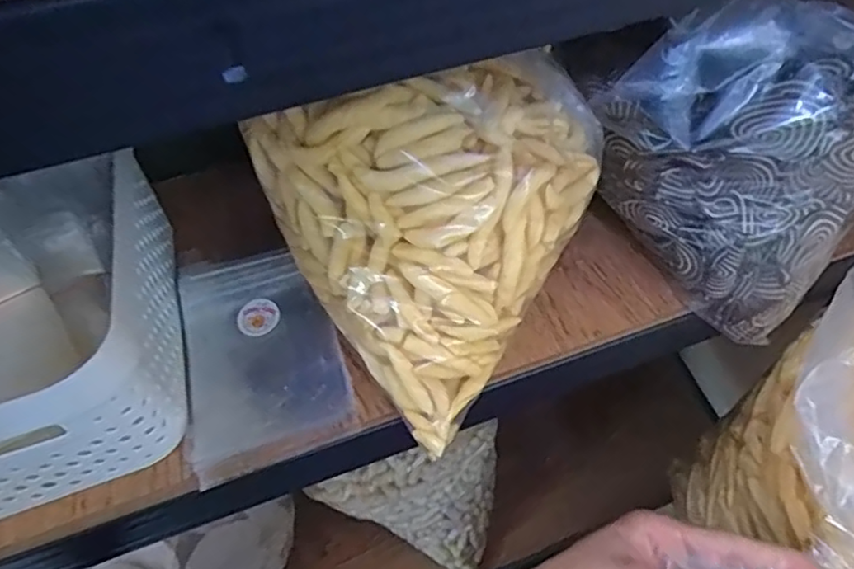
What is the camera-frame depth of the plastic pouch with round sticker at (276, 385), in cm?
42.2
